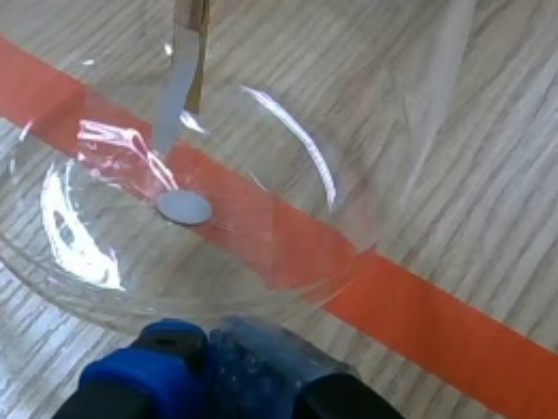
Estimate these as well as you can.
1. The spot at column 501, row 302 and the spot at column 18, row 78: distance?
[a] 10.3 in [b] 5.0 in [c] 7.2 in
b
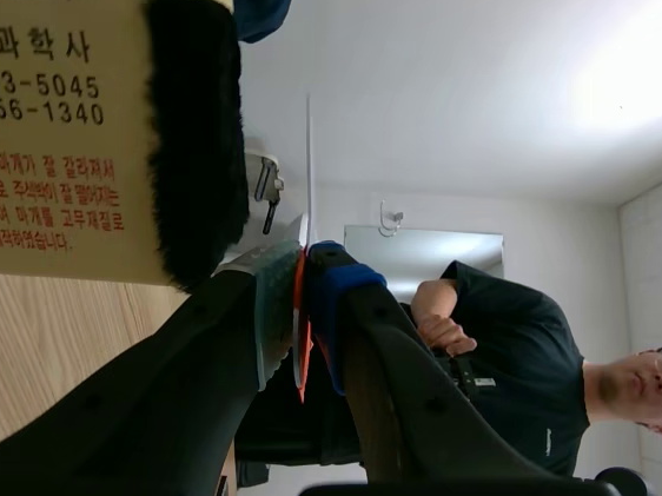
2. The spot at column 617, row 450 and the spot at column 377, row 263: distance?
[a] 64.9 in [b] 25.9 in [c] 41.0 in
a
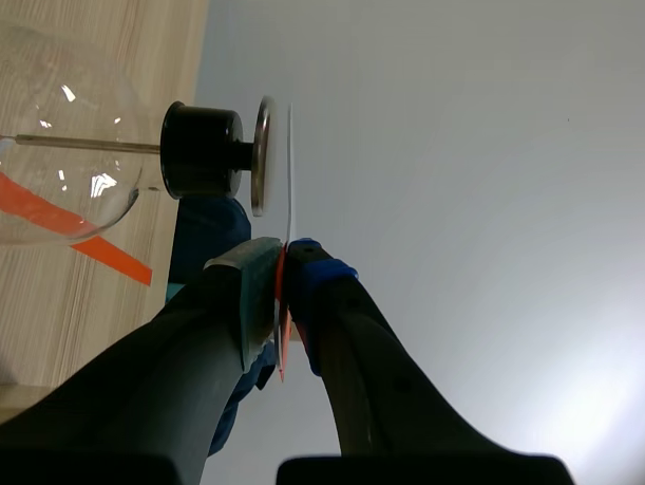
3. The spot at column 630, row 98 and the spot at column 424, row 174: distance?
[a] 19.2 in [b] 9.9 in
a
